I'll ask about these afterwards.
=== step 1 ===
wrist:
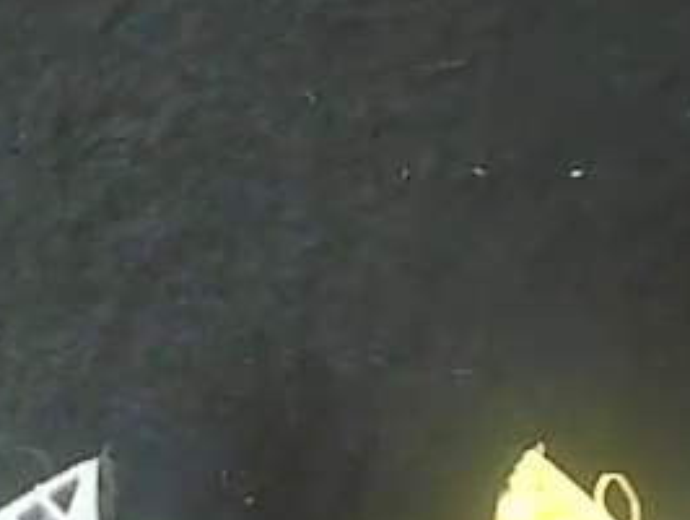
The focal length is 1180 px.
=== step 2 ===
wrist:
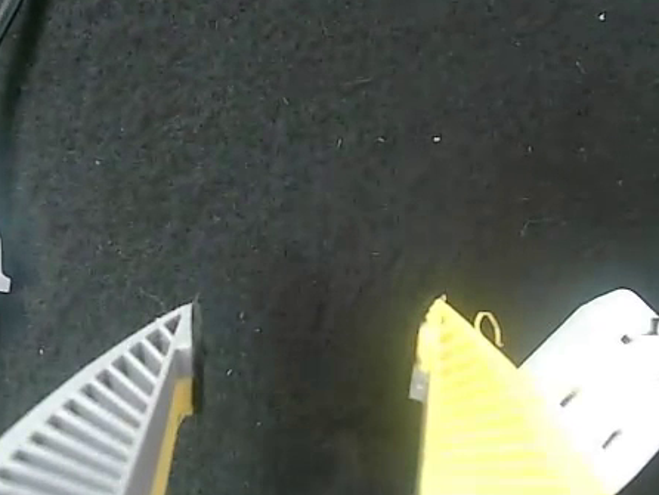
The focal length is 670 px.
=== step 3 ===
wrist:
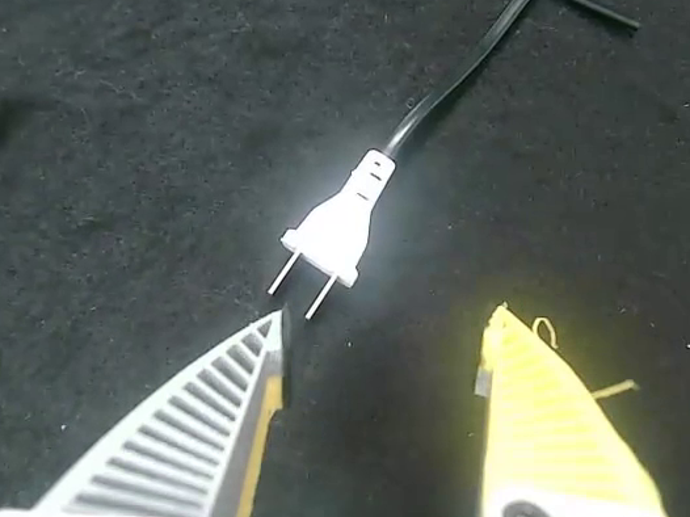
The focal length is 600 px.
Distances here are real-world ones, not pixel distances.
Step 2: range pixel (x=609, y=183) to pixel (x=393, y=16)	0.073 m
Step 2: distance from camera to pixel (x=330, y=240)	0.172 m
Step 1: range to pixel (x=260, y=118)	0.179 m
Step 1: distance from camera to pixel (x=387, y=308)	0.173 m
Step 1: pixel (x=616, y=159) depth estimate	0.185 m
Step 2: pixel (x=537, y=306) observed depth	0.175 m
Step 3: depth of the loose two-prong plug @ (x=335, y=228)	0.167 m
